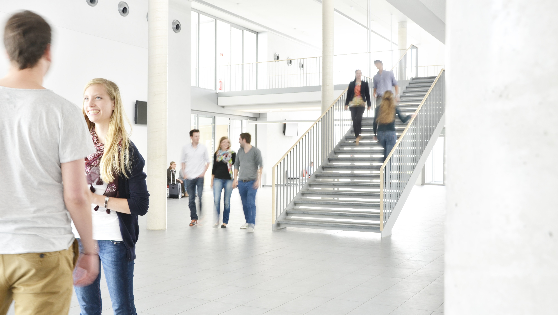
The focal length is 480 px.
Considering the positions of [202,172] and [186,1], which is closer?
[202,172]

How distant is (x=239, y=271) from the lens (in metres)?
5.36

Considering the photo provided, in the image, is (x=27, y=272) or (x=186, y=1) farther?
(x=186, y=1)

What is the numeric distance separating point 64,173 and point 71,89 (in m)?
12.1

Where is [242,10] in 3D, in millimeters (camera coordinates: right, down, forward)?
(-1516, -6063, 19750)

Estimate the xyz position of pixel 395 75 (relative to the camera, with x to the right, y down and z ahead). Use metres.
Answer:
(3.48, -2.47, 14.36)

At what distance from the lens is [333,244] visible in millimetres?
7180

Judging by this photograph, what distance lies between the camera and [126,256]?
7.45ft

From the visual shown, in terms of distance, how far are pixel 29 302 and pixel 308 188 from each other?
27.5 feet

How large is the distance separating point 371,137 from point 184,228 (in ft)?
16.2

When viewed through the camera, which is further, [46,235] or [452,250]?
[46,235]

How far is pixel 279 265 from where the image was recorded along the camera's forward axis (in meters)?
5.71

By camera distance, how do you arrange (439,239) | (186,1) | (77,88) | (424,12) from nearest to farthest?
(439,239)
(424,12)
(77,88)
(186,1)

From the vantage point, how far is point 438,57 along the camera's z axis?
85.7 ft

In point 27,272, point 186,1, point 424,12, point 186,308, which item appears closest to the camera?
point 27,272

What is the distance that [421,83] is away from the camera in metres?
14.5

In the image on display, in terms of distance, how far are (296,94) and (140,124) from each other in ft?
20.0

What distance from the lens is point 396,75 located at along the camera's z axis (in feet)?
47.2

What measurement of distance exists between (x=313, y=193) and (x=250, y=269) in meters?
4.03

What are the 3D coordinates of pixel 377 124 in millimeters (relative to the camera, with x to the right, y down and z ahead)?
(1971, -652, 9562)

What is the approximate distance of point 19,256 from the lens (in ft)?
4.54

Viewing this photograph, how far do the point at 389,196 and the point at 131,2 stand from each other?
10.3 meters

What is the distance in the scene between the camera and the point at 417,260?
236 inches
